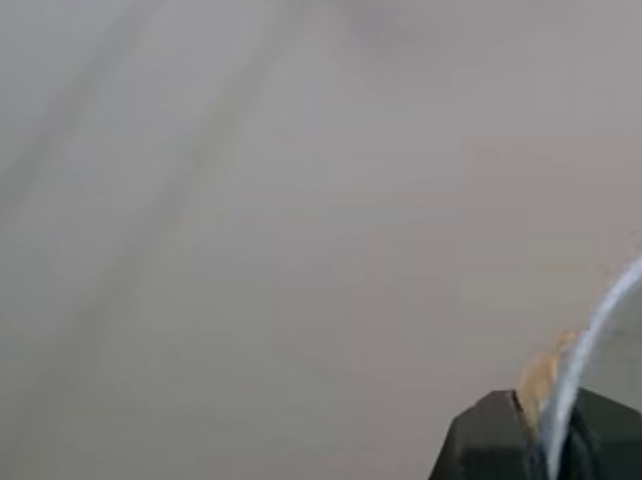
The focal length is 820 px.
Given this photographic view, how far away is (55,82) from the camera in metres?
0.207

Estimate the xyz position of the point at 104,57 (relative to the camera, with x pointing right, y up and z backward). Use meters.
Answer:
(-0.050, 0.042, -0.207)

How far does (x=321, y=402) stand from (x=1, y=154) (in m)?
0.093

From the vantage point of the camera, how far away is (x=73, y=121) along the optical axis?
20.3cm

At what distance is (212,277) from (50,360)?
0.039m

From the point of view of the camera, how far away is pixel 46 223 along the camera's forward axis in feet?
0.646

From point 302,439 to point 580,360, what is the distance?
0.097m

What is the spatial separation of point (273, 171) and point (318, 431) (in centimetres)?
6.1

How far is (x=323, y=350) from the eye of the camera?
182mm

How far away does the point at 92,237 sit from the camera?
19.5cm

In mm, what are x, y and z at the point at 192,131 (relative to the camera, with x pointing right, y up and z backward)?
(-29, 24, -200)

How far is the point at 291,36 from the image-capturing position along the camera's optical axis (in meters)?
0.205

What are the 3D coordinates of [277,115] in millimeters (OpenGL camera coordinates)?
(-9, 29, -199)

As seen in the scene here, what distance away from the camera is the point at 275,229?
0.191 m

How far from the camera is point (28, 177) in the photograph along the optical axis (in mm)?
200

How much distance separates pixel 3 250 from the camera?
0.196 m

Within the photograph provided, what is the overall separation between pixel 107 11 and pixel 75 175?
0.041m
